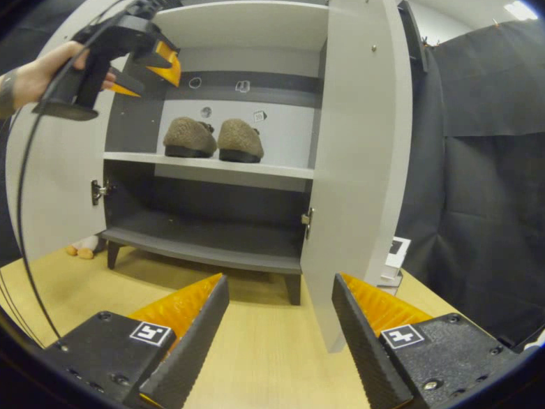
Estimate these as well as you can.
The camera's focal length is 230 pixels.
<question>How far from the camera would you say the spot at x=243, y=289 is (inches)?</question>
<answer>18.6in</answer>
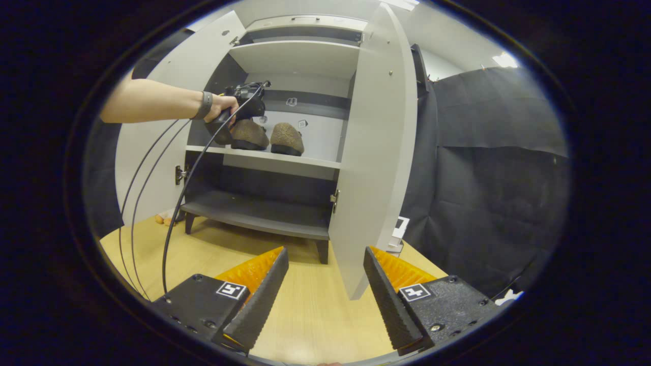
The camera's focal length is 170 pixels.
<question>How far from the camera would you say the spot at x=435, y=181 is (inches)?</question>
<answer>37.3in</answer>
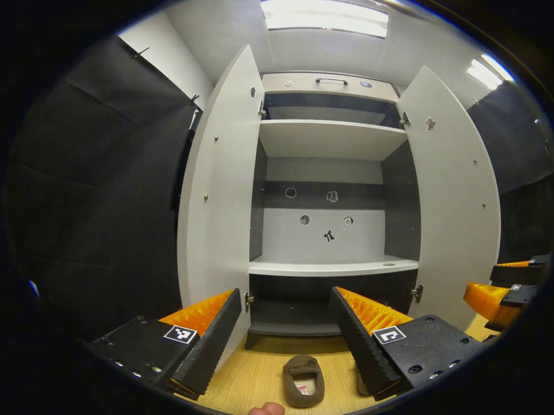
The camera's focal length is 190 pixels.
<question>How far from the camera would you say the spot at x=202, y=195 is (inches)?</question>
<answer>8.5in</answer>
